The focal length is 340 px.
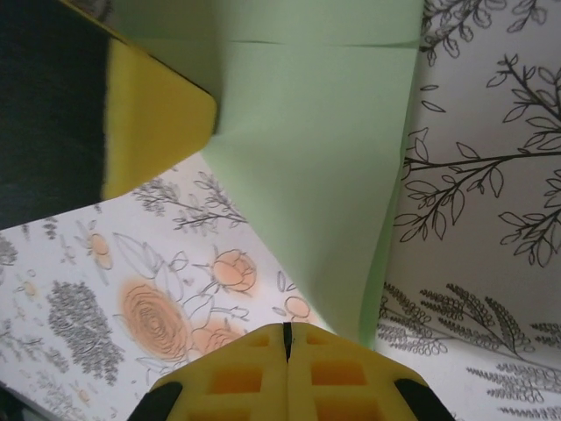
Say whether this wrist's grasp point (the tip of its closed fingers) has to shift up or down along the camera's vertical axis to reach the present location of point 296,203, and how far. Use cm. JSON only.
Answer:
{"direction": "up", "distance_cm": 3.8}

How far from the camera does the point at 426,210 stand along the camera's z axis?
8.9 cm

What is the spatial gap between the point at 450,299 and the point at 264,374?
0.06 m

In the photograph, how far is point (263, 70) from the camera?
9.7 centimetres

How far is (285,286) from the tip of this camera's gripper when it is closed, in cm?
2.4

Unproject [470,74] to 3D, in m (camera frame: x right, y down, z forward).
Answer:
(0.042, -0.030, 0.076)

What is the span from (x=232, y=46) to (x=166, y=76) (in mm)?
28

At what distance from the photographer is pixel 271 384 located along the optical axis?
6.2cm

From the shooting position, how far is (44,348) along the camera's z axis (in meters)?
0.21

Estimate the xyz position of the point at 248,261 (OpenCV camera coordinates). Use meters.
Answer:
(-0.012, 0.018, 0.119)

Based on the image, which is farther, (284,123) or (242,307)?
(242,307)

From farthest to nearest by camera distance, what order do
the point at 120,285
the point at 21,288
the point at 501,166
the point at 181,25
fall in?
1. the point at 21,288
2. the point at 120,285
3. the point at 181,25
4. the point at 501,166

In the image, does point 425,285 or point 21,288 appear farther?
point 21,288

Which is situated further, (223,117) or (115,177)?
(223,117)

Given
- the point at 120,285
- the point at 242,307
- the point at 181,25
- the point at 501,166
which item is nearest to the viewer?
the point at 501,166

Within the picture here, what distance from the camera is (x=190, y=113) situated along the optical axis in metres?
0.09

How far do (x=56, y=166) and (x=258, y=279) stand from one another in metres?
0.07

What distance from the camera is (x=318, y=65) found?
0.295 ft

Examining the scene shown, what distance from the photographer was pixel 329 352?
0.241ft

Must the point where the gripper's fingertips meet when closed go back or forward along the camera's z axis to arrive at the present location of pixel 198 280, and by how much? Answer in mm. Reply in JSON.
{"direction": "forward", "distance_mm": 39}

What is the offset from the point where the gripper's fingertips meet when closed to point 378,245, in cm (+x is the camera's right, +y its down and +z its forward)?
(2.5, -2.6, 0.2)

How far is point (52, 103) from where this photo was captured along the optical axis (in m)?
0.07

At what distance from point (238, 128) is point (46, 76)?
0.05 meters

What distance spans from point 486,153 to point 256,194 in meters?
0.06

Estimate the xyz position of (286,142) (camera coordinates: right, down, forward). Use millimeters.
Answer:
(1, -20, 99)

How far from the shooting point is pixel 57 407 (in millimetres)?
227
